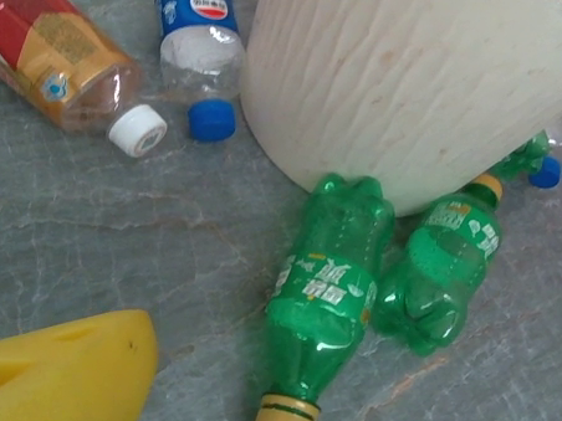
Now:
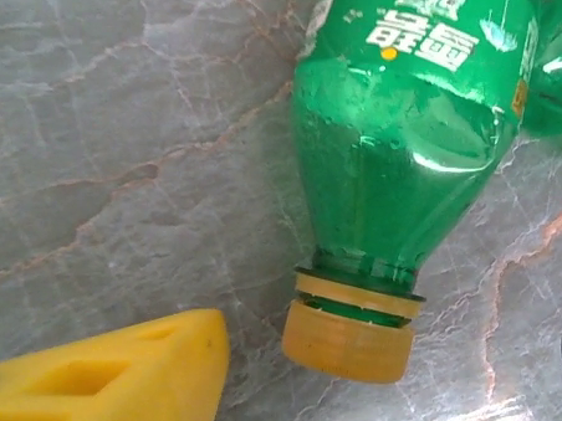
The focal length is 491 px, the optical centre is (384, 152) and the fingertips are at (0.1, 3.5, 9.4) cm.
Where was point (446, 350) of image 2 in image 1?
out of view
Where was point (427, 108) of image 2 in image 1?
[324, 320]
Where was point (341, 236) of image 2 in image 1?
[285, 377]
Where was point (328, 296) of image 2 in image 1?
[278, 402]
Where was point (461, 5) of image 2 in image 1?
[340, 278]
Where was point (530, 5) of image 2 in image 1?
[371, 276]
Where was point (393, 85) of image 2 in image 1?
[311, 310]
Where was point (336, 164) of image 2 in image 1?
[284, 345]
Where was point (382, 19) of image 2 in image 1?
[308, 283]
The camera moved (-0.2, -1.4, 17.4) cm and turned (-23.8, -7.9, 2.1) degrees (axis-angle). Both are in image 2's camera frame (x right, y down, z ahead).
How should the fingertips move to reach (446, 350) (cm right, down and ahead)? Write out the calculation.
Match in image 1: out of view, so can't triangulate
Depth by eye ≈ 15.2 cm
Right of the camera = (x − centre x) × depth ÷ focal length = (446 − 384) × 15.2 ÷ 491 = 1.9 cm
Down from the camera = (y − centre y) × depth ÷ focal length = (350 − 152) × 15.2 ÷ 491 = 6.1 cm
From the fingertips = (right, down, depth) − fingertips = (1.9, 6.1, 15.2) − (0.1, 3.5, 9.4) = (1.8, 2.6, 5.8) cm
Would the fingertips close on that exact spot? no
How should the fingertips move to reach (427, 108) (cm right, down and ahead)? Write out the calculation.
Match in image 1: (324, 320)
Lens distortion: small
Corrected for the turn = (324, 320) rotated by (23.8, 7.9, -2.1) degrees = (396, 110)
Disparity in x = 396 − 427 = -31 px
Pixels from centre = 396 − 384 = 12 px
Depth = (focal length × move right − pixels from centre × move ahead) ÷ disparity = (491 × (-0.2) − 12 × 17.4) ÷ (-31) = (-98.2 − 208.8) ÷ (-31) = -307 ÷ (-31) = 9.9 cm
Right of the camera = (x − centre x) × depth ÷ focal length = (427 − 384) × 9.9 ÷ 491 = 0.9 cm
Down from the camera = (y − centre y) × depth ÷ focal length = (108 − 152) × 9.9 ÷ 491 = -0.9 cm
From the fingertips = (right, down, depth) − fingertips = (0.9, -0.9, 9.9) − (0.1, 3.5, 9.4) = (0.8, -4.4, 0.5) cm
Would the fingertips close on that exact spot? no
